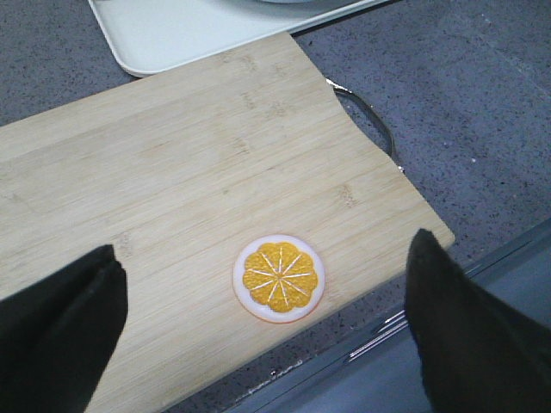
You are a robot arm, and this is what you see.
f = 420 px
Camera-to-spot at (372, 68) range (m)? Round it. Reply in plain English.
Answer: I'd estimate 0.39 m.
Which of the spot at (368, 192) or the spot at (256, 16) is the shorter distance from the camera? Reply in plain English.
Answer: The spot at (368, 192), by the look of it.
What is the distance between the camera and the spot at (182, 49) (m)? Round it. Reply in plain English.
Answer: The camera is 0.40 m from the spot at (182, 49).
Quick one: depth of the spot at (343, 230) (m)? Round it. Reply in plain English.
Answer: The spot at (343, 230) sits about 0.29 m away.
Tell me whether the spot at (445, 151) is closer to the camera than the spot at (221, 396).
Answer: No.
